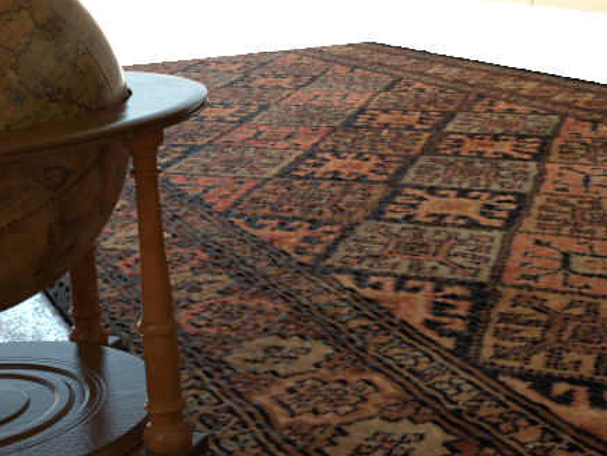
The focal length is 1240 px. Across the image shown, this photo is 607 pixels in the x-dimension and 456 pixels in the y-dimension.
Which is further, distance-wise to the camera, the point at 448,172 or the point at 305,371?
the point at 448,172

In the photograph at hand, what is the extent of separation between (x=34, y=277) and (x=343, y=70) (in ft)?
25.5

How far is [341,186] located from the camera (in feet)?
20.2

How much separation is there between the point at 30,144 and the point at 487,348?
1905 mm

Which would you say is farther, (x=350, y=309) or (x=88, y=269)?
(x=350, y=309)

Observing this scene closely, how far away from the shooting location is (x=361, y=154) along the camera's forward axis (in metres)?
6.89

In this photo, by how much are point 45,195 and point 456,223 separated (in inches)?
116

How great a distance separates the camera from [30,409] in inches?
121

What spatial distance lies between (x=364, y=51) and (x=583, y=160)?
5.45m

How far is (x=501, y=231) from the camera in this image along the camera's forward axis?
5161 millimetres

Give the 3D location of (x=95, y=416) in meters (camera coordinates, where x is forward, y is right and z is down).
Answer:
(2.99, -0.49, 0.44)

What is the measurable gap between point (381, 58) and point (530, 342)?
7.41 meters

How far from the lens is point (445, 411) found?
11.2 feet

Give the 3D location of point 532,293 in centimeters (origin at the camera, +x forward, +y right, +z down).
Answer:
(436, 81, 23)

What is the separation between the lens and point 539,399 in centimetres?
345

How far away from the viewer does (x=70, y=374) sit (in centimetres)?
328

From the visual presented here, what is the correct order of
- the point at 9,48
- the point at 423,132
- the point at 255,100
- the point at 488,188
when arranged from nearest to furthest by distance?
the point at 9,48 < the point at 488,188 < the point at 423,132 < the point at 255,100

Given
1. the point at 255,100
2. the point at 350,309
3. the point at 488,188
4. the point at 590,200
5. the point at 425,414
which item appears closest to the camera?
the point at 425,414

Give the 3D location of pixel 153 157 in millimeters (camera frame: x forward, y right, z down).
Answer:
(2712, -326, -154)

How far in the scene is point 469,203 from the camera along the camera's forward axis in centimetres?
566

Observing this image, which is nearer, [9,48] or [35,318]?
[9,48]

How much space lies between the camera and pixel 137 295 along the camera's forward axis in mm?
4606

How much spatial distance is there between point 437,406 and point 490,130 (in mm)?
4129
